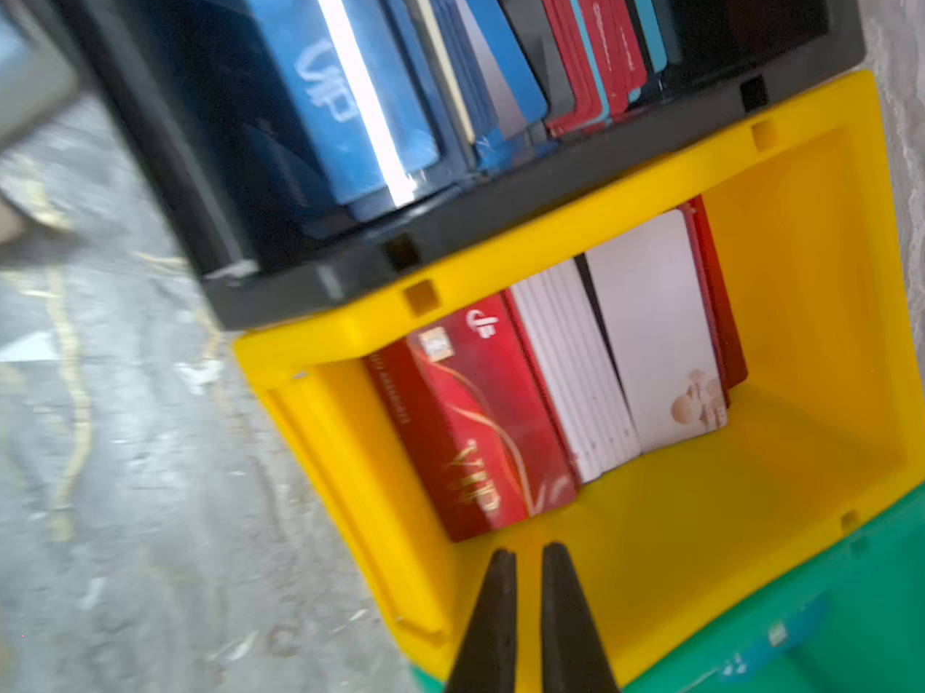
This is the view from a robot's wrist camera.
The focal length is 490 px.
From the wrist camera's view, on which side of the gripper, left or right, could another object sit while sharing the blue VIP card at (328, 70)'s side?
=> Left.
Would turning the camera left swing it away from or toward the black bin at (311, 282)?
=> Toward.
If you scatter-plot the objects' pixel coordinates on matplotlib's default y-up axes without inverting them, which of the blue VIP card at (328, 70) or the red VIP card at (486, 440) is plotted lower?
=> The blue VIP card.
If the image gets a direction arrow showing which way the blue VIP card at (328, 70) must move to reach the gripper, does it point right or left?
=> Right.
